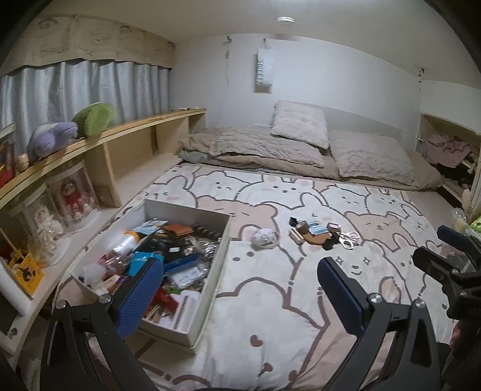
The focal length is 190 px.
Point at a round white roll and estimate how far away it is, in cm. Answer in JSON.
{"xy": [264, 237], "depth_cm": 50.7}
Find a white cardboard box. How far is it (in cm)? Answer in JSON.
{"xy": [223, 241], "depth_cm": 37.9}
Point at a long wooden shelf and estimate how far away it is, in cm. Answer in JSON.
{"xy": [129, 129], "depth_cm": 56.1}
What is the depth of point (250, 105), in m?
1.25
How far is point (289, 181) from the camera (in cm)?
92.0
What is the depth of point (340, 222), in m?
0.62
